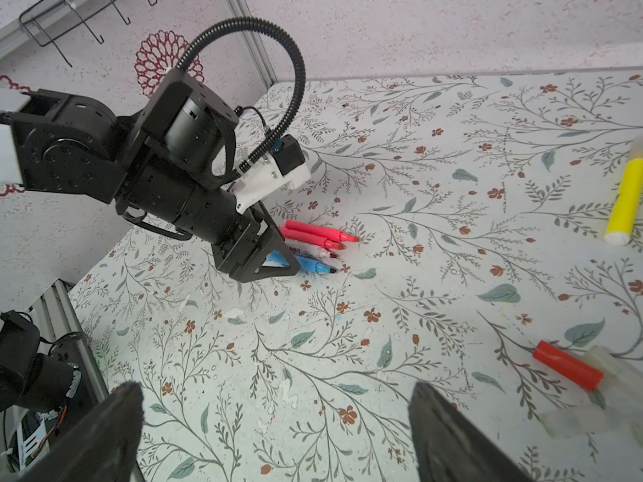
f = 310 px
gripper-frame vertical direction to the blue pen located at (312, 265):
down
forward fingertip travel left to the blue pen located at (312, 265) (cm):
27.1
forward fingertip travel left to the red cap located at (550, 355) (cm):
10.9
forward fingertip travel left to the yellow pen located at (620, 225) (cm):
18.1
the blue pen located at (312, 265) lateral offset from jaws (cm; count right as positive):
5.0
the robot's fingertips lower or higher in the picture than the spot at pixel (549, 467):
higher
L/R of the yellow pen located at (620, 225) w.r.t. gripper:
right
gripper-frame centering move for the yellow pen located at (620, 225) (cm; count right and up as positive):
(31.2, -3.7)
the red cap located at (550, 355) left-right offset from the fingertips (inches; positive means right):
8.6
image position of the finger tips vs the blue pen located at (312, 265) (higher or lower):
lower
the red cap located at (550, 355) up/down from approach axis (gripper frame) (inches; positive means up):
-4.2
